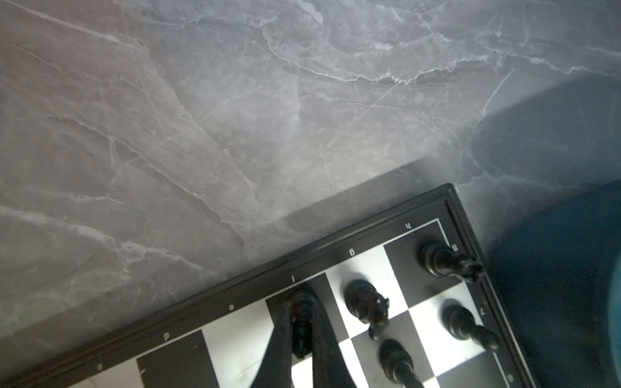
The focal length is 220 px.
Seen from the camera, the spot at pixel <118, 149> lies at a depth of 143mm.
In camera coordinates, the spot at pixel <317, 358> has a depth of 65mm.
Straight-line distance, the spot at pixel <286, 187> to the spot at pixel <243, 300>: 67mm.
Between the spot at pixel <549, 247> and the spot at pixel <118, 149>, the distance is 256mm.
